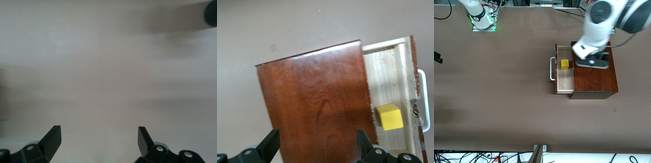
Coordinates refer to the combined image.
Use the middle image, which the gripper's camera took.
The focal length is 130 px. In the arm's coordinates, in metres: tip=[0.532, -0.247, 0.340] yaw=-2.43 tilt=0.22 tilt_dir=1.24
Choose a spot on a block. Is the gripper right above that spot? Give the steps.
Block: at (389, 116)
Spot straight below the gripper: (333, 98)
Error right in the picture ≈ 0.135 m
Error up in the picture ≈ -0.055 m
Picture right, in the arm's axes = (cos(yaw), sin(yaw)) = (cos(-2.43), sin(-2.43)) = (-0.757, -0.653)
Picture up, in the arm's axes = (-sin(yaw), cos(yaw)) = (0.653, -0.757)
Move = error right × picture right + error up × picture up = 0.135 × (-0.757, -0.653) + (-0.055) × (0.653, -0.757) = (-0.138, -0.047) m
Goal = tip + move = (0.532, -0.247) + (-0.138, -0.047) = (0.394, -0.294) m
Length of the move = √((-0.138)² + (-0.047)²) = 0.146 m
Lined up (within 0.02 m)? 0.146 ≥ 0.02, so no
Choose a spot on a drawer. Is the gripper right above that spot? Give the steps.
Drawer: at (386, 74)
Spot straight below the gripper: (333, 98)
Error right in the picture ≈ 0.137 m
Error up in the picture ≈ 0.039 m
Picture right, in the arm's axes = (cos(yaw), sin(yaw)) = (cos(-2.43), sin(-2.43)) = (-0.757, -0.653)
Picture up, in the arm's axes = (-sin(yaw), cos(yaw)) = (0.653, -0.757)
Move = error right × picture right + error up × picture up = 0.137 × (-0.757, -0.653) + 0.039 × (0.653, -0.757) = (-0.078, -0.119) m
Goal = tip + move = (0.532, -0.247) + (-0.078, -0.119) = (0.454, -0.366) m
Length of the move = √((-0.078)² + (-0.119)²) = 0.142 m
Lined up (within 0.02 m)? 0.142 ≥ 0.02, so no
